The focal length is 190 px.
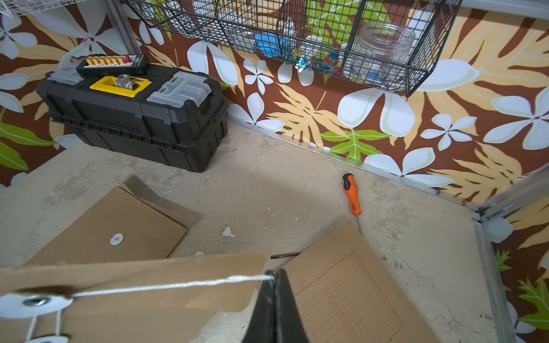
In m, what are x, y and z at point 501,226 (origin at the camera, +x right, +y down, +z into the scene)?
(0.593, 0.134, 0.499)

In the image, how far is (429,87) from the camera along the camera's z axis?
1.353 ft

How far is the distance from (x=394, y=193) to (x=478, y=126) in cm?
21.8

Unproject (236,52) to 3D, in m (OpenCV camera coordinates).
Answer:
(-0.104, -0.313, 0.545)

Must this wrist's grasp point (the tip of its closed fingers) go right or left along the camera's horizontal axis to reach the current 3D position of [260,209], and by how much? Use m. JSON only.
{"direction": "left", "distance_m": 0.031}

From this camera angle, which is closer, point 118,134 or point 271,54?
point 271,54

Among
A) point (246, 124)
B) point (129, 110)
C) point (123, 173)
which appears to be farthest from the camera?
point (246, 124)

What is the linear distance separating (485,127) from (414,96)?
0.16 meters

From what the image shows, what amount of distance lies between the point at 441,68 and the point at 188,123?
0.53m

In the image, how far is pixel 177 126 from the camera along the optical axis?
0.41 metres

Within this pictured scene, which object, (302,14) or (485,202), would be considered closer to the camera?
(302,14)

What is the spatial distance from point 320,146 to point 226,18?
1.396ft

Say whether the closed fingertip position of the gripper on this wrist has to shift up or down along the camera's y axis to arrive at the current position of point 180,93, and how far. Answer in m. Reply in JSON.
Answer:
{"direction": "up", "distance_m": 0.216}

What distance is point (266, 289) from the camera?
79mm

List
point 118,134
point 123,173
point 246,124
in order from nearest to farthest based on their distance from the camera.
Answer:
point 118,134, point 123,173, point 246,124

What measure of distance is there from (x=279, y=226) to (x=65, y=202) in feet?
1.72

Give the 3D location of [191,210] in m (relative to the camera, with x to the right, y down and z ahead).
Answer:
(-0.200, 0.090, 0.470)

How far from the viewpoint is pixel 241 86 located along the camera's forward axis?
615mm

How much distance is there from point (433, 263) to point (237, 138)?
0.59 meters

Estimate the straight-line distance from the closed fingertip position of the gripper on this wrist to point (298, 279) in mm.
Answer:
320

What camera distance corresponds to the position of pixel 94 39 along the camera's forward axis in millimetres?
589

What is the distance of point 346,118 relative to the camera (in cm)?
53.8

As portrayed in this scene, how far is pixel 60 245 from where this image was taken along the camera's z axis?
16.01 inches

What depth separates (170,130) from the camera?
415 millimetres

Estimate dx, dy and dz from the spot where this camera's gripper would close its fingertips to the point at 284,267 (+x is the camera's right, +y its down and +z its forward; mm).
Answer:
(21, 130, 290)

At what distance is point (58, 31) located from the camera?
514 mm
